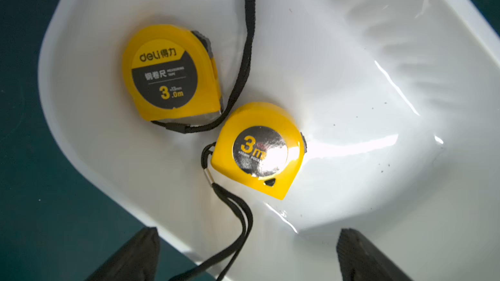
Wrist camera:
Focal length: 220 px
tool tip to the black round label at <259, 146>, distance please 5.6 cm.
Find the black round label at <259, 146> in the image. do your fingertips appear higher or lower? Lower.
